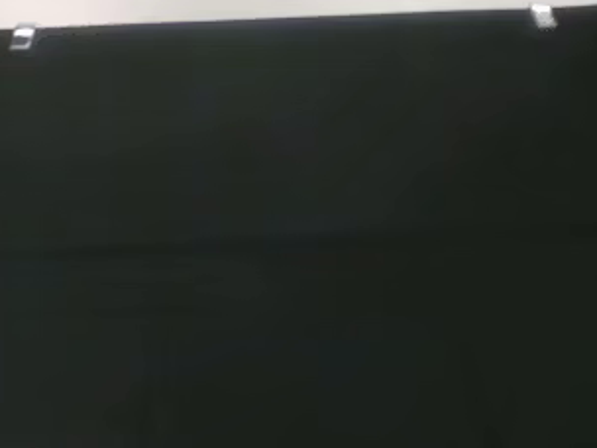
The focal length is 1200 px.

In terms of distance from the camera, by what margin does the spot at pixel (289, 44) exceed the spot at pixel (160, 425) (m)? 0.353 metres
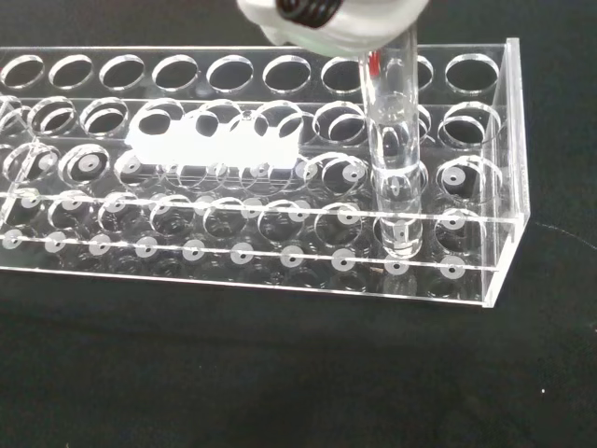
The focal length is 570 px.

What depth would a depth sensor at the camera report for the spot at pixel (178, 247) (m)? 0.240 metres
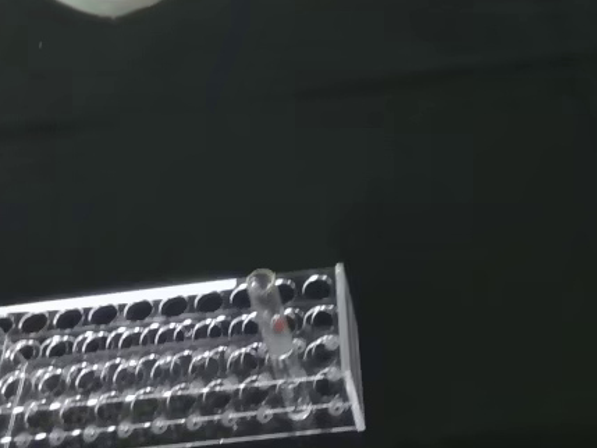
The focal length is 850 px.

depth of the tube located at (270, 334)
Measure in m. 0.494 metres
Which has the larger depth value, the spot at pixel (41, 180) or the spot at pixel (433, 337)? the spot at pixel (41, 180)
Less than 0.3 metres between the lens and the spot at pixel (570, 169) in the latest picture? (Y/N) N
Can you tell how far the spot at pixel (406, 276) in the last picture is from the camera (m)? 0.619 metres
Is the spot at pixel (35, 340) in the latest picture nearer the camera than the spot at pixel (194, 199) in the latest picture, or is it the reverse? the spot at pixel (35, 340) in the latest picture
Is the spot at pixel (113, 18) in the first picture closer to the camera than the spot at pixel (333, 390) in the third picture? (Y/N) N
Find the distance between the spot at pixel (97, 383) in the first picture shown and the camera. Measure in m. 0.778 metres
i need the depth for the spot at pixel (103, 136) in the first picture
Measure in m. 0.993 metres
